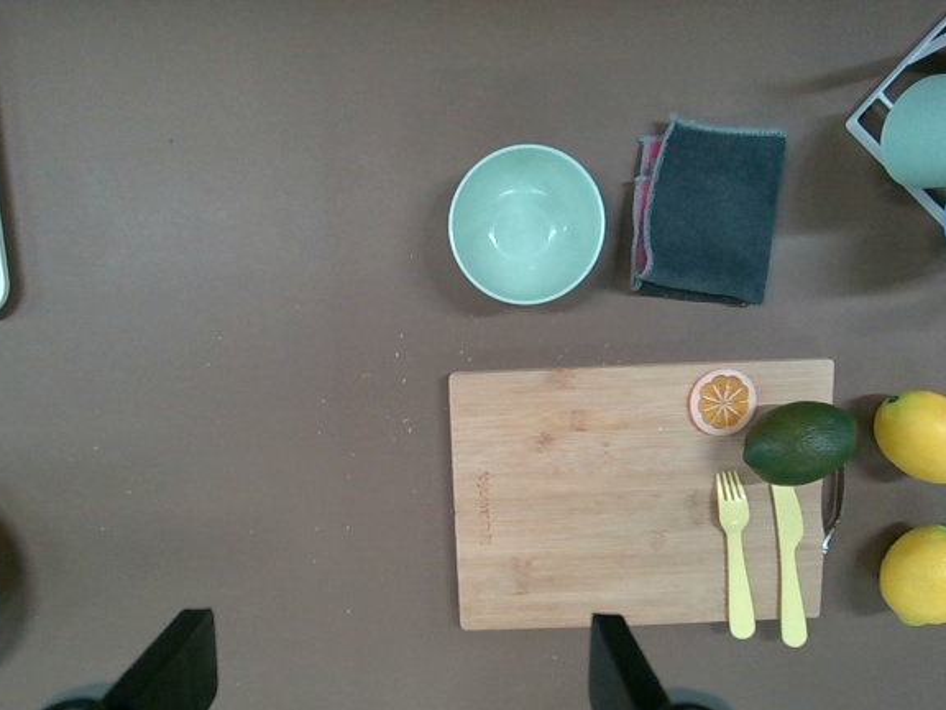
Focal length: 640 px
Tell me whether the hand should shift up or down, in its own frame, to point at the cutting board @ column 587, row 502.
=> Down
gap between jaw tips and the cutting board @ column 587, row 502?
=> Roughly 17 inches
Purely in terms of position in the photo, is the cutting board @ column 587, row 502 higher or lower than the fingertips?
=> Higher
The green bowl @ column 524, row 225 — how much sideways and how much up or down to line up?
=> 3 inches right, then 6 inches up
